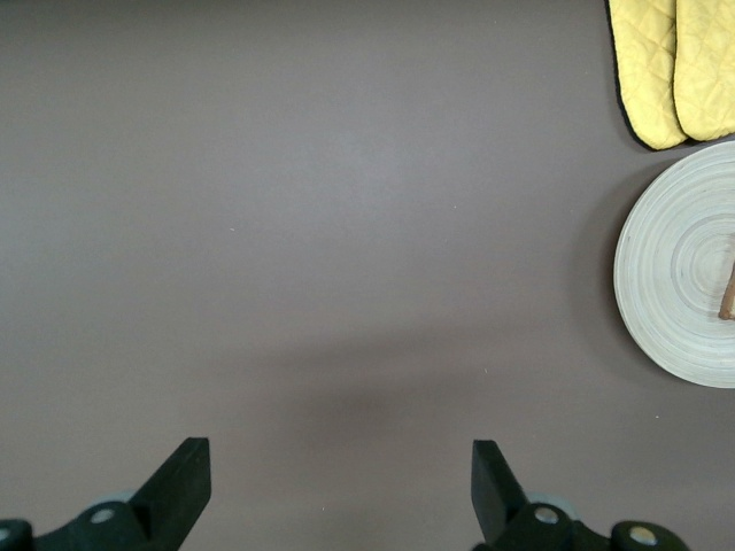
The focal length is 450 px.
Input: The mitts located at (672, 69) and the spot at pixel (451, 103): distance? Report lengths in meters. Return JSON.
Output: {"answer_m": 0.264}
Input: Camera distance of the mitts located at (672, 69)? Report lengths in meters. Return JSON.
Output: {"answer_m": 0.528}
Input: What is the distance between the camera and the spot at pixel (658, 432)? Report lengths in meters. Return JSON.
Output: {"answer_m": 0.582}
Input: Estimate the true distance between the spot at pixel (79, 340) and the spot at pixel (647, 311). Report lengths in meters. Return JSON.
Output: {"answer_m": 0.723}
Input: How far back from the lens is the spot at pixel (647, 311)? Report lengths in meters. Return JSON.
Output: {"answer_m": 0.554}
Input: depth of the spot at pixel (254, 186)
Report lengths in meters. Return JSON.
Output: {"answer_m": 0.551}
Input: How far into the scene is the spot at pixel (16, 335), counting from the camera? Report lengths in meters. Return JSON.
Output: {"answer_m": 0.568}
Input: The spot at pixel (658, 432) is how far from the spot at pixel (16, 335)? Report lengths in meters. Return JSON.
Output: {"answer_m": 0.846}
